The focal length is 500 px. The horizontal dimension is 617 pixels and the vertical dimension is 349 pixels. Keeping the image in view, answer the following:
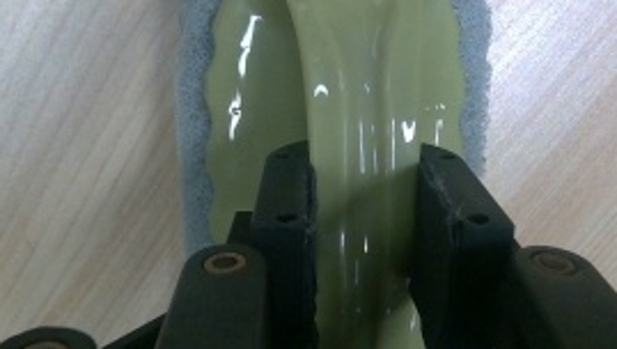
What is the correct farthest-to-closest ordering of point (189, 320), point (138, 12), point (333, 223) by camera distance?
point (138, 12), point (333, 223), point (189, 320)

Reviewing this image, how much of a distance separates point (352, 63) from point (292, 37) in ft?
0.06

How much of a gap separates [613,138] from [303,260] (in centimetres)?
12.4

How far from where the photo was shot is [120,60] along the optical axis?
0.14 m

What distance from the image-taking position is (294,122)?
111 mm

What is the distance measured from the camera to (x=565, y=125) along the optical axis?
0.492ft

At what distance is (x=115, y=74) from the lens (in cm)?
13.7

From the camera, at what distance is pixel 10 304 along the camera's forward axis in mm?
150

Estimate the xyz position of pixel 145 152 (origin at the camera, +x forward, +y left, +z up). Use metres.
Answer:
(0.142, 0.047, 0.006)

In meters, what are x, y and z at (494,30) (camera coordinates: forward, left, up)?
(0.142, -0.054, 0.041)

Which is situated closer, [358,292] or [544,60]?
[358,292]

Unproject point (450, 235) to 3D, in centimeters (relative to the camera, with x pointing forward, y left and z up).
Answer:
(7.7, -2.2, -0.9)

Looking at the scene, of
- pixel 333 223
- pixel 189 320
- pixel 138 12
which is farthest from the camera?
pixel 138 12

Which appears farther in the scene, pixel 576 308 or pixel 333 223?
pixel 333 223

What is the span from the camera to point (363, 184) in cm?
9.5

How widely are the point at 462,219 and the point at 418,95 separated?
0.03 m

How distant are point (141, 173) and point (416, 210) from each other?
84 millimetres

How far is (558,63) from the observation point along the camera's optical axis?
146 mm

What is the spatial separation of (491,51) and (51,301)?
15.1 centimetres

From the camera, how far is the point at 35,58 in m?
0.13

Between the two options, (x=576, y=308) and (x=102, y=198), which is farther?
(x=102, y=198)

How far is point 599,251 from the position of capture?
0.528 ft

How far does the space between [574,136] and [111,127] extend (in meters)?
0.14
